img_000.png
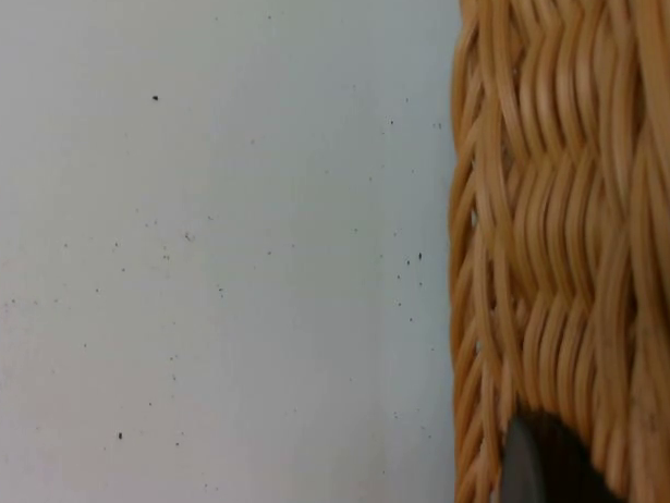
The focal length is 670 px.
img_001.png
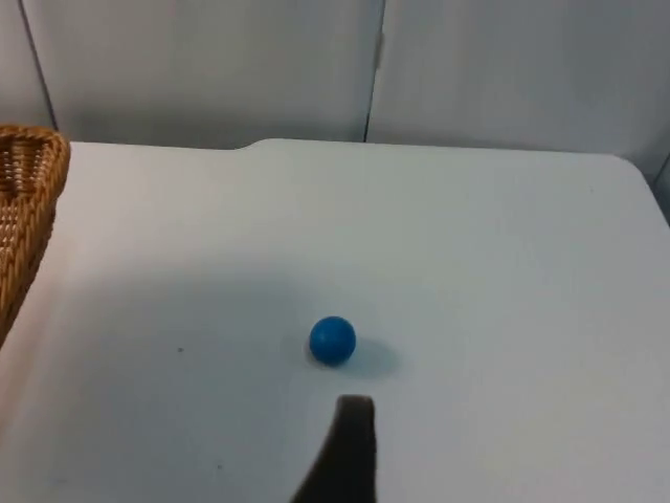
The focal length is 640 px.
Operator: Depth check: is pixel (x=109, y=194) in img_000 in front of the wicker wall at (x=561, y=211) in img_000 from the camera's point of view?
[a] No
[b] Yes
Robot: [a]
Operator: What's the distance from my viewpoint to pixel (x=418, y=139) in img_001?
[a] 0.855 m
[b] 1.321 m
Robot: [a]
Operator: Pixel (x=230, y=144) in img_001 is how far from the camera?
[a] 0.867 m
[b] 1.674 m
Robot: [a]
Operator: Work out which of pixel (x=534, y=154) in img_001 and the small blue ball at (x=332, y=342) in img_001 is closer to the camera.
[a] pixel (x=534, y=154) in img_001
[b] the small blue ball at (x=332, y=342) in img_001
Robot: [b]
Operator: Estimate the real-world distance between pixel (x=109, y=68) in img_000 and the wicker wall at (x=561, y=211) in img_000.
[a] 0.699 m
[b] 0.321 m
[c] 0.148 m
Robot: [c]
